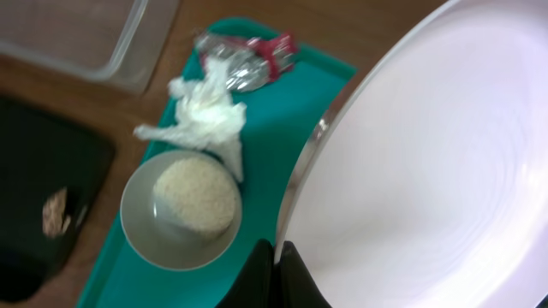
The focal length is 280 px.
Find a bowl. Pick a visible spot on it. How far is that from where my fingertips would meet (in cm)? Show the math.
Where the fingertips would meet: pixel (272, 253), depth: about 9.5 cm
Bowl: pixel (166, 244), depth: about 29.6 cm
Ahead = object depth - fingertip depth = 29.6 - 9.5 = 20.1 cm
Right of the fingertips: about -11.5 cm
Down from the fingertips: about 6.2 cm
Distance = sqrt(ahead^2 + right^2 + down^2) = sqrt(20.1^2 + (-11.5)^2 + 6.2^2) = 24.0 cm
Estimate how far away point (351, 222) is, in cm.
10.2
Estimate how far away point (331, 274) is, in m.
0.109
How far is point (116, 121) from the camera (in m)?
0.326
